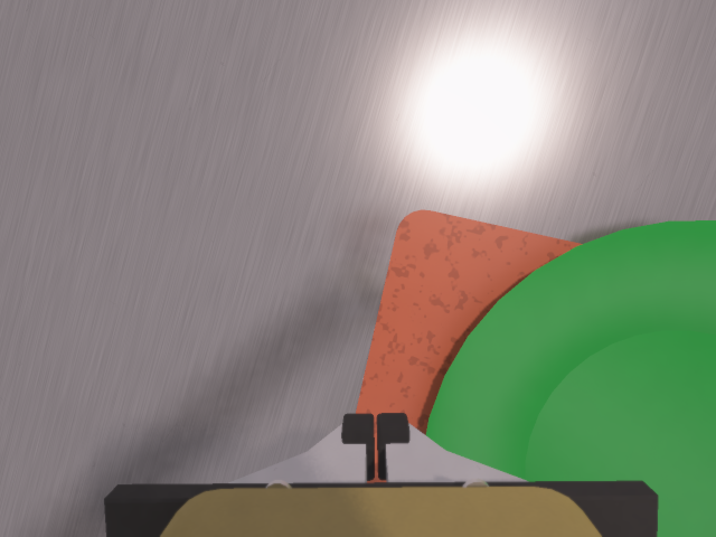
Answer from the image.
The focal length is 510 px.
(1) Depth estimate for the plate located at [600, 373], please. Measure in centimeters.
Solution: 25.0
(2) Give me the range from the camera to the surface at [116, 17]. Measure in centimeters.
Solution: 25.1
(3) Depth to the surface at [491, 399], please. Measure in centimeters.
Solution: 24.5
